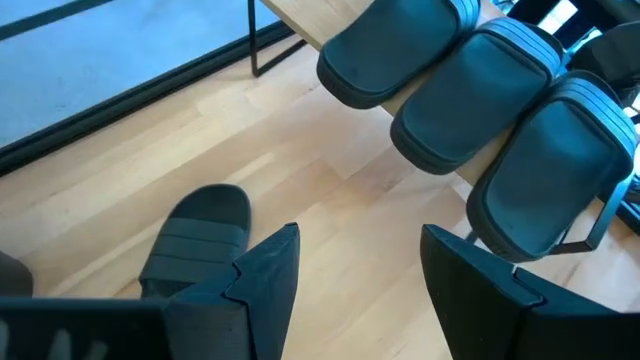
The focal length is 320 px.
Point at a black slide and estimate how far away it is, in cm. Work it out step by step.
Location: (492, 79)
Edges: (444, 62), (508, 126)
Size in pixels = sqrt((508 - 444)**2 + (126 - 62)**2) = 91 px
True size ~ 8.6 cm
Depth = focal length * true size / size in pixels = 320 * 8.6 / 91 = 30.2 cm
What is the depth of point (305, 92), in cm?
48.5
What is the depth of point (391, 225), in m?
0.430
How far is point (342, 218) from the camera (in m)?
0.420
